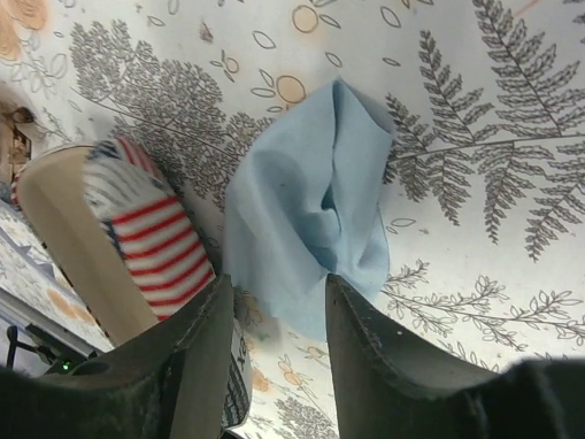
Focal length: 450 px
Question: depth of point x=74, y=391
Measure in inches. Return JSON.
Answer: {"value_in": 1.6}

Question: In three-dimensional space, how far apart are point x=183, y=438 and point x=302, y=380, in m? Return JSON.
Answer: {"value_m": 0.204}

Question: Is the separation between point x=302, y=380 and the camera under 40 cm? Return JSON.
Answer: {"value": true}

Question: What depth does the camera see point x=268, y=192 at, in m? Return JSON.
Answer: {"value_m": 0.165}

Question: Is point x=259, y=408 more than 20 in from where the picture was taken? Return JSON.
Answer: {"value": false}

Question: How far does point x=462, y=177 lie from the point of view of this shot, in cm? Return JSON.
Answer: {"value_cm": 13.8}

